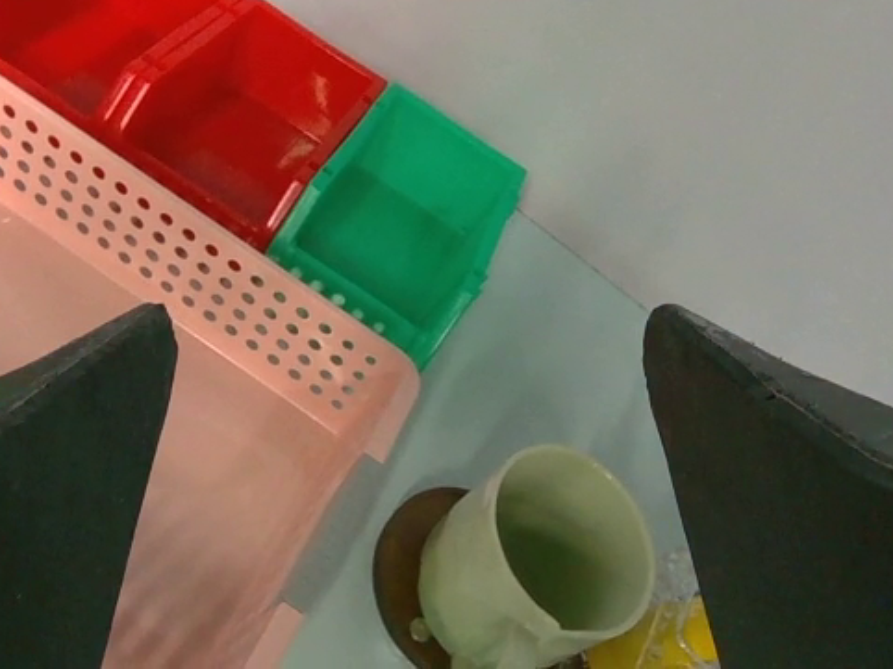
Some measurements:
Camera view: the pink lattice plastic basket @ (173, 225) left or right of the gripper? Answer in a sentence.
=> With the gripper as reference, the pink lattice plastic basket @ (173, 225) sits to the left.
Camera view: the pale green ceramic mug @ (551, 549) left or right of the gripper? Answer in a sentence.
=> With the gripper as reference, the pale green ceramic mug @ (551, 549) sits to the right.
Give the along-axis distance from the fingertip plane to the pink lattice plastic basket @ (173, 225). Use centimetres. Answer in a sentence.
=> Along the gripper's pointing direction, the pink lattice plastic basket @ (173, 225) lies ahead of the fingertips by 19.3 cm.
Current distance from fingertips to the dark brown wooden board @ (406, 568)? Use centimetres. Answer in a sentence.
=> Measured at the fingertips, my distance to the dark brown wooden board @ (406, 568) is 30.3 cm.
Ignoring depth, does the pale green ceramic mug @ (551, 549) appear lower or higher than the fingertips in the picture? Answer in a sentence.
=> In the picture, the pale green ceramic mug @ (551, 549) appears lower than the fingertips.
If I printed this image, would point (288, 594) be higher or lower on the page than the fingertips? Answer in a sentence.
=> In the image, point (288, 594) appears lower than the fingertips.
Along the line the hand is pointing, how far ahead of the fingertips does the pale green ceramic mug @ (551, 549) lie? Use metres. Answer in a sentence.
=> The along-axis distance from the fingertips to the pale green ceramic mug @ (551, 549) works out to 0.049 m.
